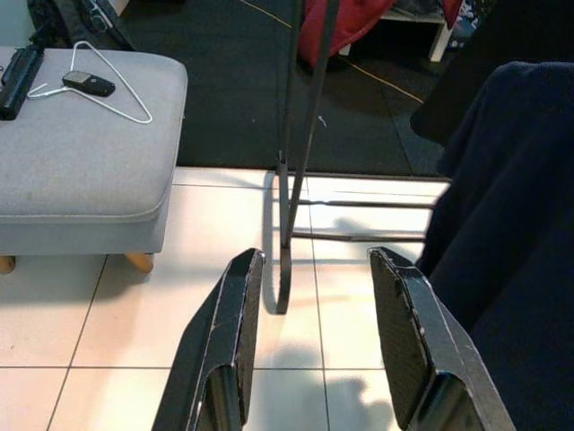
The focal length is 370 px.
Who's closer to the camera, the spot at pixel (x=256, y=194) or the spot at pixel (x=301, y=294)?
=> The spot at pixel (x=301, y=294).
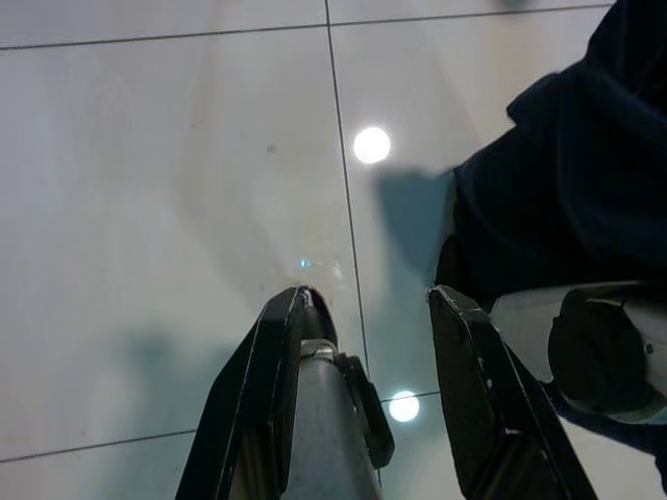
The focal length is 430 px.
Who's closer to the camera, the spot at pixel (x=417, y=84) or the spot at pixel (x=566, y=172)?
=> The spot at pixel (x=566, y=172).
